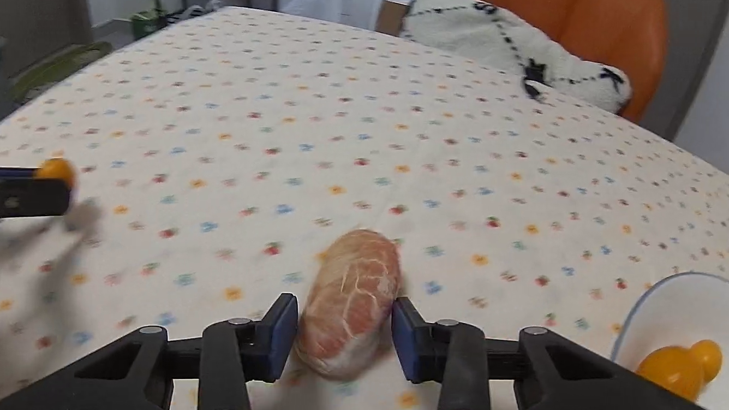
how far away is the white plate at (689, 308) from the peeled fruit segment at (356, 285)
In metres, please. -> 0.180 metres
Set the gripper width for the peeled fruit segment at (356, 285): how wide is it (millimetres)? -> 28 millimetres
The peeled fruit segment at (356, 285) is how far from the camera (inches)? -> 5.3 inches
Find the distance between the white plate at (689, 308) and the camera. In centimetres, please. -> 15.2 centimetres
